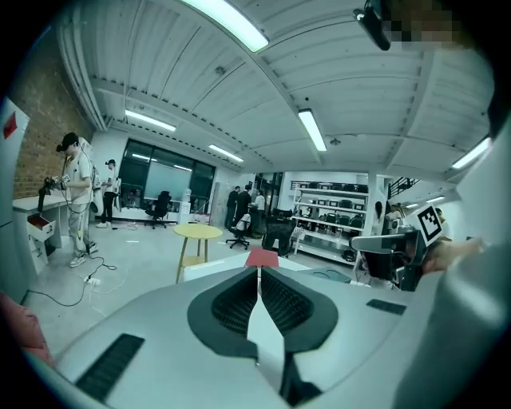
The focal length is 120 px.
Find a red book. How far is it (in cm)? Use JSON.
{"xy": [262, 257], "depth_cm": 66.7}
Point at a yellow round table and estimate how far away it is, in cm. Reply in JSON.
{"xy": [197, 232], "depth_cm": 131.4}
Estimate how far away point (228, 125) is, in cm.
254.0
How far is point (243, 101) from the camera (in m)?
1.718
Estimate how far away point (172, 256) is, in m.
1.849
